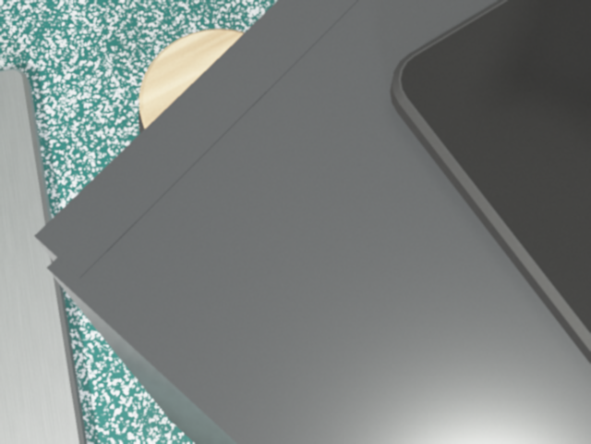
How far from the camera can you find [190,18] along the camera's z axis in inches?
21.39

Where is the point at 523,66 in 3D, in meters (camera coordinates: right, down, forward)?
(0.057, -0.039, 0.239)

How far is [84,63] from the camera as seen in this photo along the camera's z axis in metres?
0.533

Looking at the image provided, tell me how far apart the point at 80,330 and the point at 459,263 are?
295 millimetres

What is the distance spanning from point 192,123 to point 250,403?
72 millimetres

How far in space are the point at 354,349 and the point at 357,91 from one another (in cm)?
6.7

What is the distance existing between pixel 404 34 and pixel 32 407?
11.46 inches

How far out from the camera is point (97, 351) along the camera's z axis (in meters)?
0.479

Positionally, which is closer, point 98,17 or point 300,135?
point 300,135

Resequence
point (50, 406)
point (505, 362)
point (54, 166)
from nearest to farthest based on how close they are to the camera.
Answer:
point (505, 362)
point (50, 406)
point (54, 166)

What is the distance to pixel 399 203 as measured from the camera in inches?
9.26

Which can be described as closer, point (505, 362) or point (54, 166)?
point (505, 362)

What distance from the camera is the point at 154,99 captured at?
0.410 meters

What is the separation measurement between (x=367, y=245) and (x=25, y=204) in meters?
0.304

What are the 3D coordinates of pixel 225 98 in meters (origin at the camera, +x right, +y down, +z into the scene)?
(-0.018, -0.031, 0.244)

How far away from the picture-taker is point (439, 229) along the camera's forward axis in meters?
0.233

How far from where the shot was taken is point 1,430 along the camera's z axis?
1.487 ft

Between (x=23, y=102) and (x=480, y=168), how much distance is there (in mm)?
344

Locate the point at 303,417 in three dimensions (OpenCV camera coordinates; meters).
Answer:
(0.002, 0.044, 0.217)

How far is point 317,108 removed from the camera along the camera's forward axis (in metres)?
0.244

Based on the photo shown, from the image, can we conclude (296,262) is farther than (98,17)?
No

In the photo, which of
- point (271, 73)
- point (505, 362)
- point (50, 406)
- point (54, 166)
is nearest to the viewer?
point (505, 362)

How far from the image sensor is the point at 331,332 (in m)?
0.224
